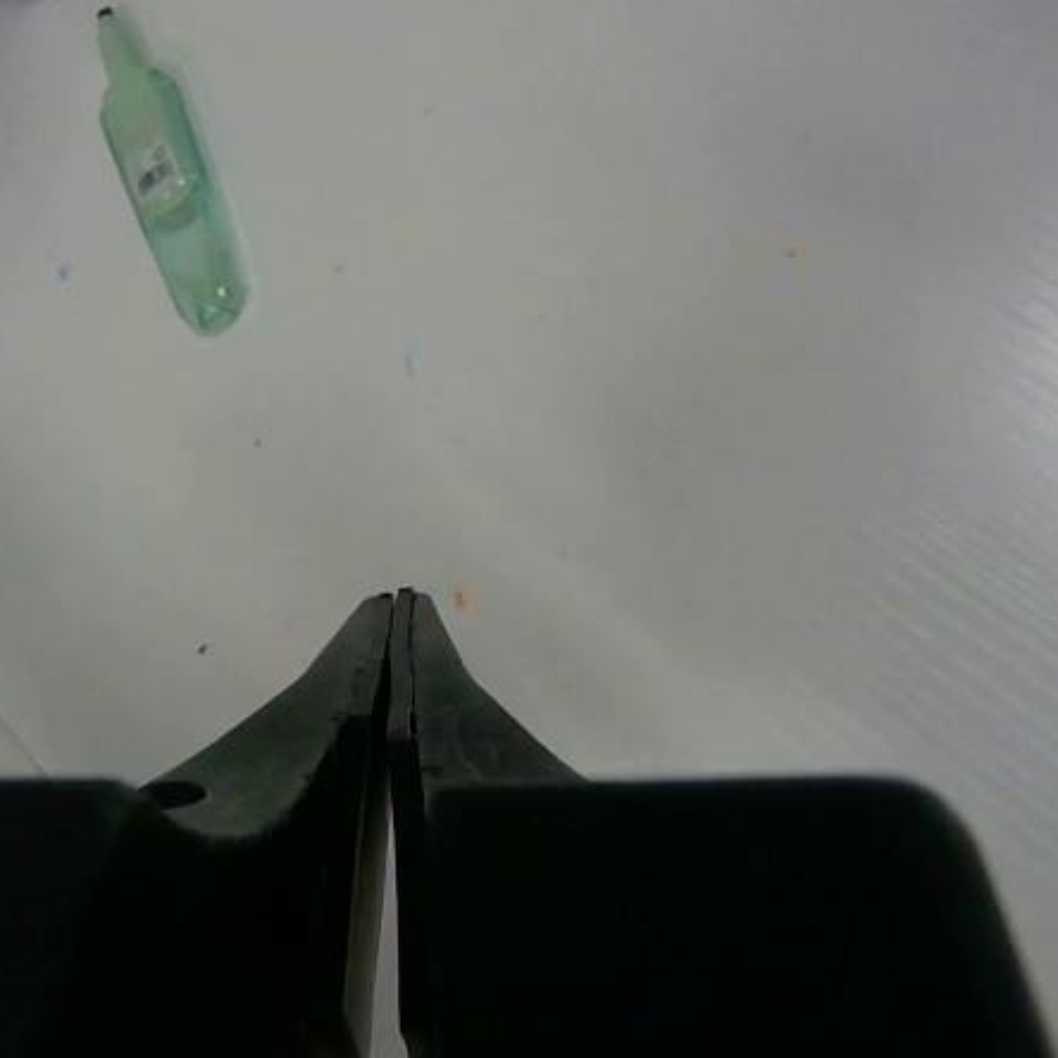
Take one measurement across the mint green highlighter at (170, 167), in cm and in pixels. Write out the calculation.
True size ≈ 2.6 cm
Endpoints: (124, 185), (204, 155)
Size in the image = sqrt((204 - 124)^2 + (185 - 155)^2) = 85 px
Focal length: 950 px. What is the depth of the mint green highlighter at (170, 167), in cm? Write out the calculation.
Depth = focal length * true size / size in the image = 950 * 2.6 / 85 = 29.1 cm
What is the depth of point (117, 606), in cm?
29.6
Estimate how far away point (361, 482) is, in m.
0.260
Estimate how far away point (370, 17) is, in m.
0.264
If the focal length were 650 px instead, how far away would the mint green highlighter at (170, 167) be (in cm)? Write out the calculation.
Depth = focal length * true size / size in the image = 650 * 2.6 / 85 = 19.9 cm
